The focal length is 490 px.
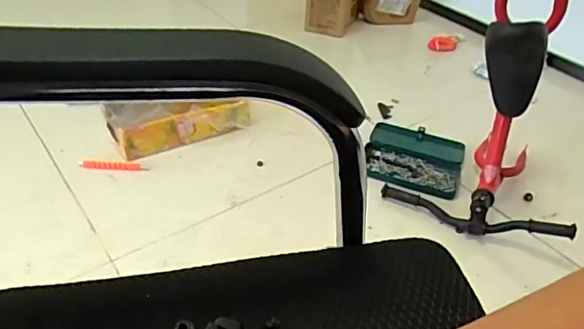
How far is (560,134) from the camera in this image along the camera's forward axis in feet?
5.23

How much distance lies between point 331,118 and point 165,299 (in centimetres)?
20.1

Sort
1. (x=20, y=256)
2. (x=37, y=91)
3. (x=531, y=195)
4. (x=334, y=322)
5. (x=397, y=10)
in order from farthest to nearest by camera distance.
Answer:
(x=397, y=10)
(x=531, y=195)
(x=20, y=256)
(x=334, y=322)
(x=37, y=91)

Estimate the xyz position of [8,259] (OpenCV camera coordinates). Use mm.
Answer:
(-593, 198, 1033)

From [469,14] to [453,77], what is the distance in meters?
0.29

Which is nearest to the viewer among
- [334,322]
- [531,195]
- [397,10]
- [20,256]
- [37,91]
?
[37,91]

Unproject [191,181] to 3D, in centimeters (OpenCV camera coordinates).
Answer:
(-24.0, 4.2, 118.6)

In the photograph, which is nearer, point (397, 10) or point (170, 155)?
point (170, 155)

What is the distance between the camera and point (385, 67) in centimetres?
165.6

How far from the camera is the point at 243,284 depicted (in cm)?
41.8

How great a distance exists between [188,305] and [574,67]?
140.6 cm

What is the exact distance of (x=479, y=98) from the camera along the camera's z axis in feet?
4.87

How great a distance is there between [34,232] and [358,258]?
0.86m

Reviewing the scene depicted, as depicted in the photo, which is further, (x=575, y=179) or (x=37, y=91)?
(x=575, y=179)

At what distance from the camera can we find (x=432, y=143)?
51.20 inches

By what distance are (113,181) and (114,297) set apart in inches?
32.26

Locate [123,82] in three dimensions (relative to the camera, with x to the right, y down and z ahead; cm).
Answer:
(-10.4, -5.1, 30.7)

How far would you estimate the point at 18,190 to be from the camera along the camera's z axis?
1.07 metres

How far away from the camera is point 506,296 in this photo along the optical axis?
3.181 ft

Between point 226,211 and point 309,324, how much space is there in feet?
2.42

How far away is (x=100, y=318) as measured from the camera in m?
0.39

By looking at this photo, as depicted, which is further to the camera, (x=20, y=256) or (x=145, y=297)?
(x=20, y=256)

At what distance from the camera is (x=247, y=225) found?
42.80 inches
